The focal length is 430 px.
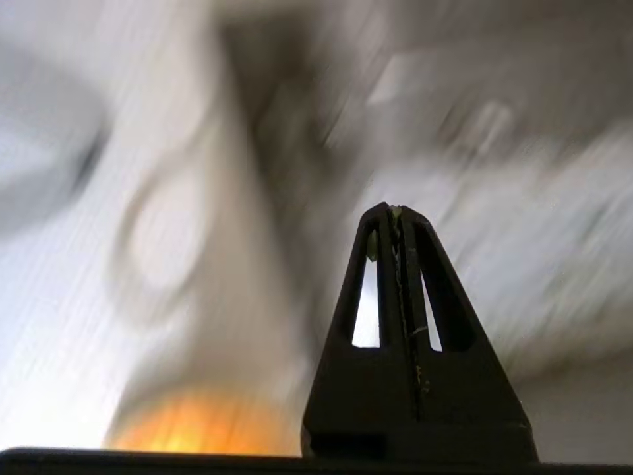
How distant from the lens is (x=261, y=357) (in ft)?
0.905

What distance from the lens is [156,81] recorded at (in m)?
0.283

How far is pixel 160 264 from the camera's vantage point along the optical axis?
278mm

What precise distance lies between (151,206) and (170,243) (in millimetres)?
26

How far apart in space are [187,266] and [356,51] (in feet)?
0.609

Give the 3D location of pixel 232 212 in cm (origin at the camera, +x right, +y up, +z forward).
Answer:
(-5.4, 1.6, 28.5)

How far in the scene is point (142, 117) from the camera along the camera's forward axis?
0.924 feet

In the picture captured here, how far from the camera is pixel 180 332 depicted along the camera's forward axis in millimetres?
276

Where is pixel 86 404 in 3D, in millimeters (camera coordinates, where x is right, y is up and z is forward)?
(-139, -102, 271)

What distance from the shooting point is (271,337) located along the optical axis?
278mm

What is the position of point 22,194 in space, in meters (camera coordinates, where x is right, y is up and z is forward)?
(-0.179, 0.026, 0.277)

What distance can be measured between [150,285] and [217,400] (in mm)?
83

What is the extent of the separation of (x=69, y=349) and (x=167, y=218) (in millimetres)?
99

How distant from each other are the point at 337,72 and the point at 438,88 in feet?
0.243

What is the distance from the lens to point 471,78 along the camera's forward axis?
0.304 metres

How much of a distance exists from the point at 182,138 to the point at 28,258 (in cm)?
11.8

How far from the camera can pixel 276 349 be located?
27.7cm

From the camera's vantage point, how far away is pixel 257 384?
274 mm
